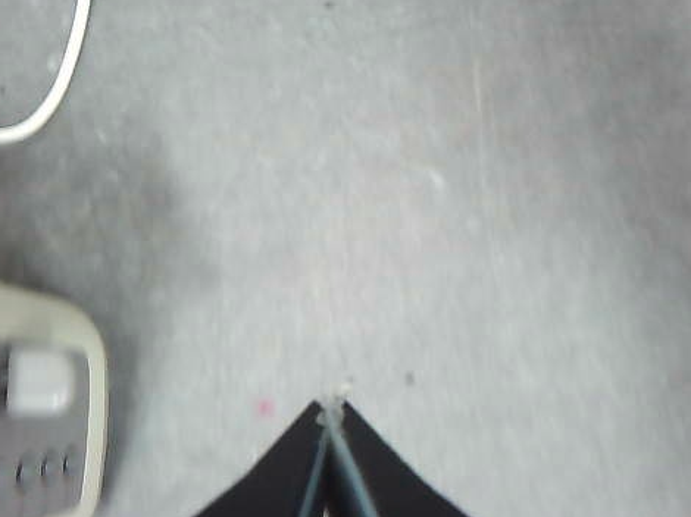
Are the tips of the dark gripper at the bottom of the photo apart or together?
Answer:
The gripper tips are together.
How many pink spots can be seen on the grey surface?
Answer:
One
The surface at (187, 159) and the spot seen at (40, 381): distance? Answer in a sentence.
Answer:
The spot seen at (40, 381) lies at a distance from the surface at (187, 159) of about 0.198m.
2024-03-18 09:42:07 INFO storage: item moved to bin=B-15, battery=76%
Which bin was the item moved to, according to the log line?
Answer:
B-15
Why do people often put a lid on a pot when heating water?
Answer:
A lid keeps the heat in, so the water boils faster.
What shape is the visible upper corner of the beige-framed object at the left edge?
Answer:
Rounded
